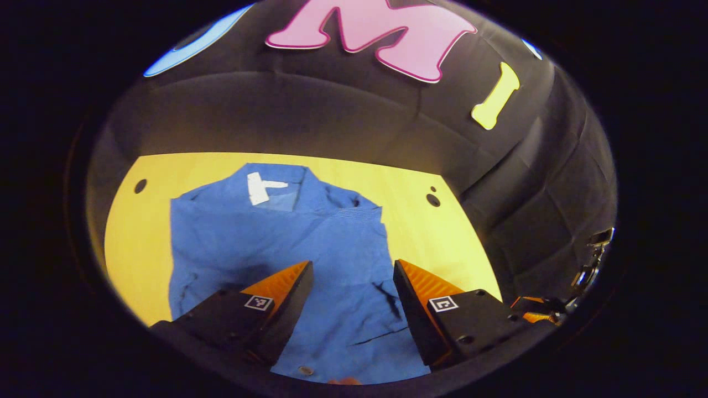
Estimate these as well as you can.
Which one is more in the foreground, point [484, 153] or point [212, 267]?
Point [212, 267]
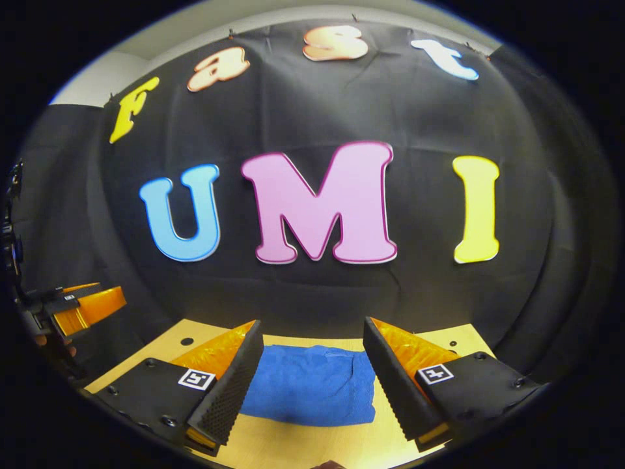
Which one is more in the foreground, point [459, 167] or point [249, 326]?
Point [249, 326]
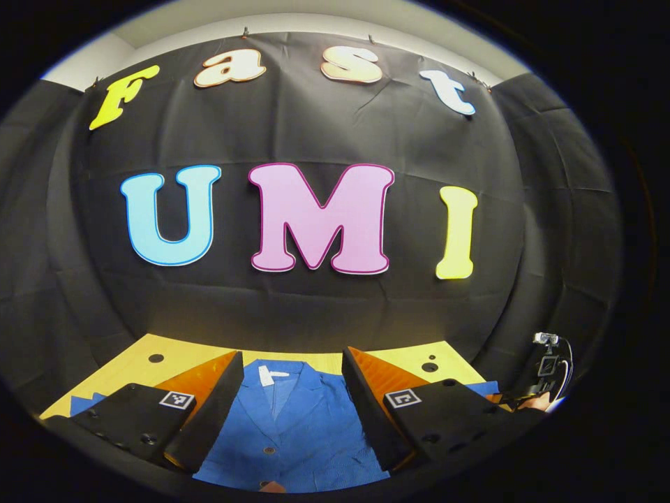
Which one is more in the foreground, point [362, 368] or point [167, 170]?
Point [362, 368]
